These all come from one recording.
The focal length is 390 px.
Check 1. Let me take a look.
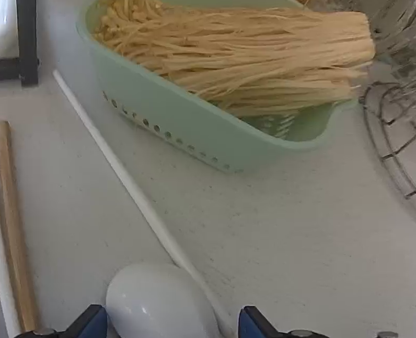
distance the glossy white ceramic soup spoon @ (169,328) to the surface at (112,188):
8.3 cm
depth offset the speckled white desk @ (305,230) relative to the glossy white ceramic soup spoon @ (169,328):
7.6 cm
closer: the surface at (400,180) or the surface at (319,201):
the surface at (319,201)
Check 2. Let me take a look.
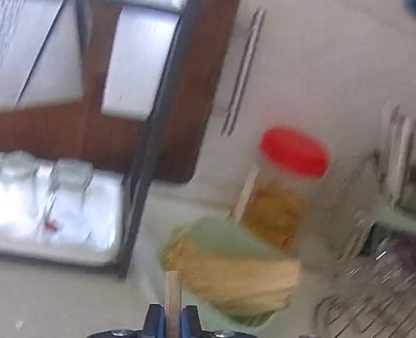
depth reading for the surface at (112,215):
49.2 cm
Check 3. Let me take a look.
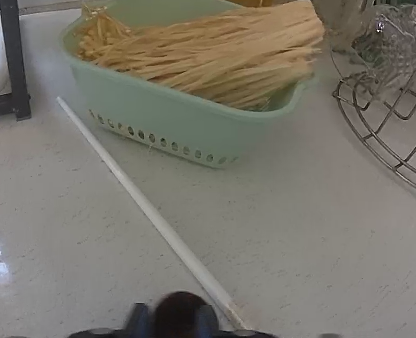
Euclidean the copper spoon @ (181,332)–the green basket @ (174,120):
10.6 cm
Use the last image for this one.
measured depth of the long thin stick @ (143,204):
21.5 cm
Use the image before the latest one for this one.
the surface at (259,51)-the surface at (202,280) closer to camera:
the surface at (202,280)
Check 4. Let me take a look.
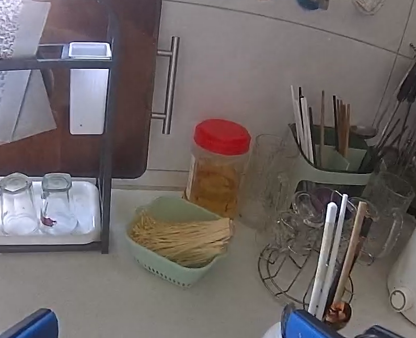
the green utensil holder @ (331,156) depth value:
71.8 cm
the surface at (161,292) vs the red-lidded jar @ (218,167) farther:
the red-lidded jar @ (218,167)
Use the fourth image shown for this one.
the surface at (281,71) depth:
68.4 cm
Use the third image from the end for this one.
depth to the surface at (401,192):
50.4 cm
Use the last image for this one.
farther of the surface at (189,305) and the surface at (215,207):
the surface at (215,207)
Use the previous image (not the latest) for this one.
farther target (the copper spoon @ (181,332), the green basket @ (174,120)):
the green basket
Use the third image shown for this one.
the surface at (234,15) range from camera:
22.6 cm
